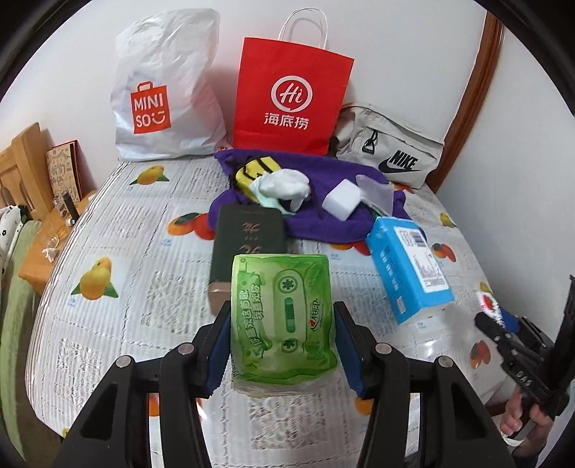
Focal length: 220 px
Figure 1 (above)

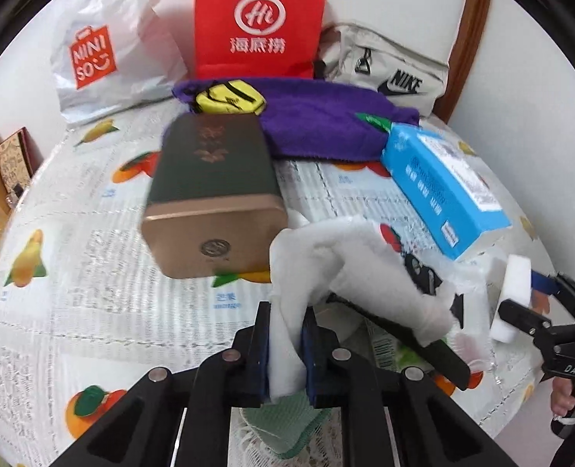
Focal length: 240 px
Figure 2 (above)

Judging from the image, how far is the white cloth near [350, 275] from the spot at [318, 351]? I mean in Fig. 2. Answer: 1.7 inches.
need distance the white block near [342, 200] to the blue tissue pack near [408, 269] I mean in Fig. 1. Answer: 6.4 inches.
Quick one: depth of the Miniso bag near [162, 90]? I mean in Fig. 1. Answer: 10.4 inches.
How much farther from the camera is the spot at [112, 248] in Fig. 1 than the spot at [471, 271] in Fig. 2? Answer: 2.6 inches.
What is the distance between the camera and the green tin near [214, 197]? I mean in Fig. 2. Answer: 4.6 inches.
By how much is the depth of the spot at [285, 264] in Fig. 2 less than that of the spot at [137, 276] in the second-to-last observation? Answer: 4.6 inches.
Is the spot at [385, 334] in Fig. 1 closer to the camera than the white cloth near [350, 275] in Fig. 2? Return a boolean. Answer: False
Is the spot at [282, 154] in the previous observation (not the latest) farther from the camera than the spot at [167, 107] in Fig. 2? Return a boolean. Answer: True
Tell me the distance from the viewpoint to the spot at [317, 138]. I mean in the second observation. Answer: 8.9 inches.
